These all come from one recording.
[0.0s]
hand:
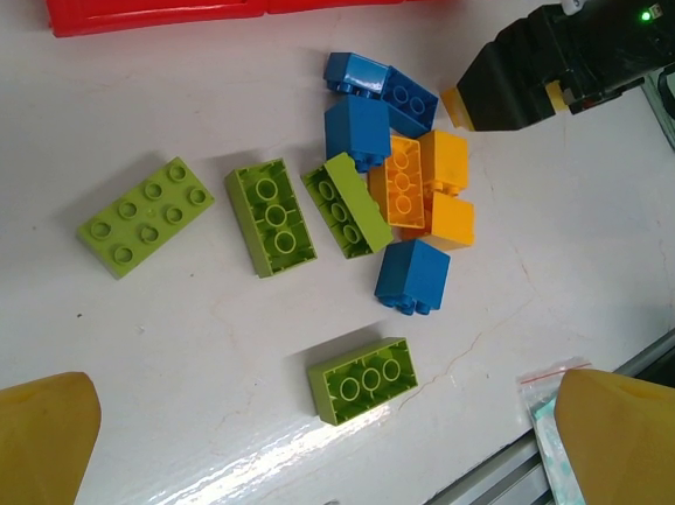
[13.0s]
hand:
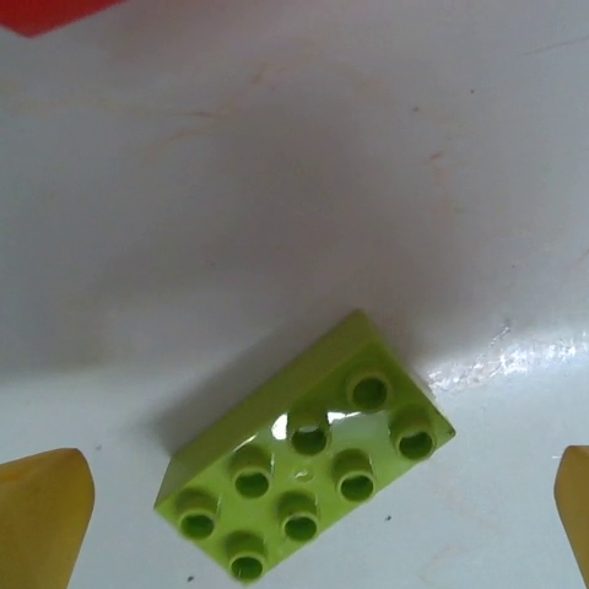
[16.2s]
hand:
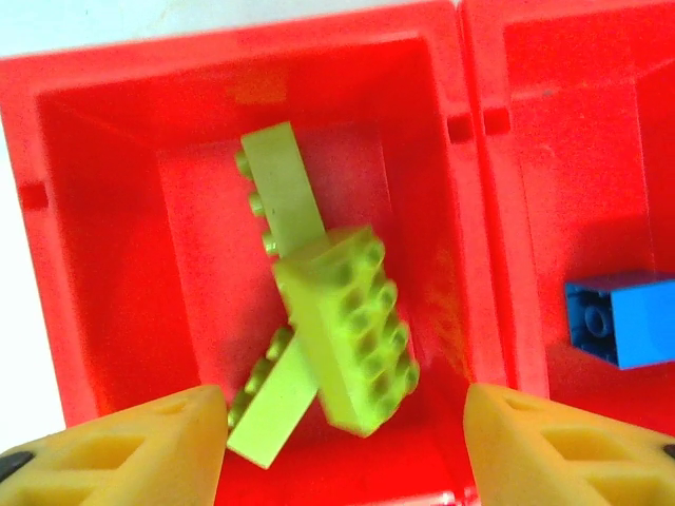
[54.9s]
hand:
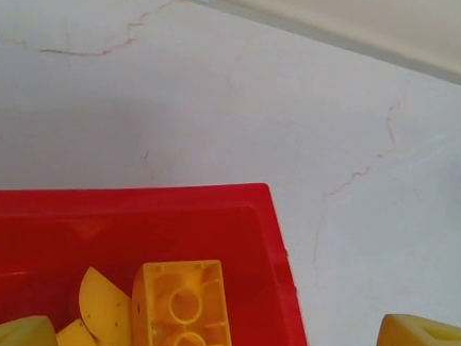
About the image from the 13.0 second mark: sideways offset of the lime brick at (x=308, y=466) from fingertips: Left by 0.3cm
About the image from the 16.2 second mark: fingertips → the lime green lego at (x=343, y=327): 3.7cm
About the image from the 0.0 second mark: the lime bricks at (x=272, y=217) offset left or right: Left by 2.9cm
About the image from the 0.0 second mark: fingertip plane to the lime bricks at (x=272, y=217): 17.4cm
